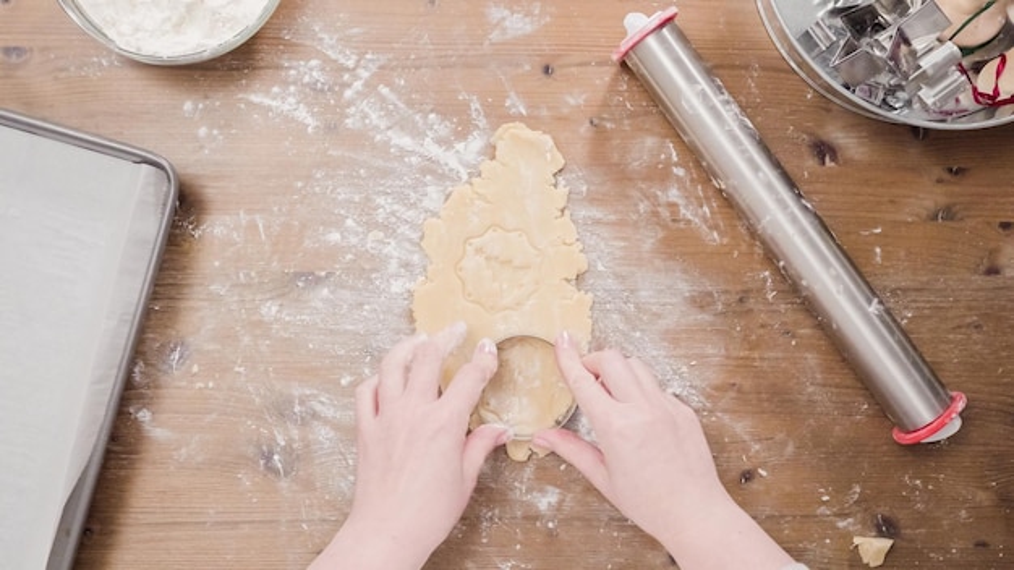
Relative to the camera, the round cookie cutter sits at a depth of 41.1 in.
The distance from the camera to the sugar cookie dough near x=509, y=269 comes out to 41.2 in.
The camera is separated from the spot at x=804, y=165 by 41.9 in.
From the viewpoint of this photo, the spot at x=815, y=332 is 41.7 in away.
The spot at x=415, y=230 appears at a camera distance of 41.5 in.
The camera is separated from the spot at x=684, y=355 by 41.6 in.
